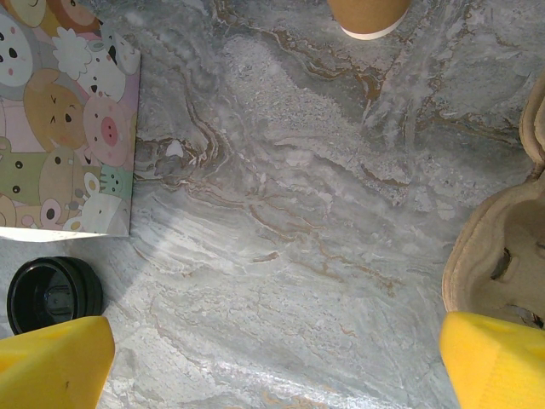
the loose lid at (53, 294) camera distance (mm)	340
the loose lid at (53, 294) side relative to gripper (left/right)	left
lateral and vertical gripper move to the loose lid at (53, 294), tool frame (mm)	228 left and 157 down
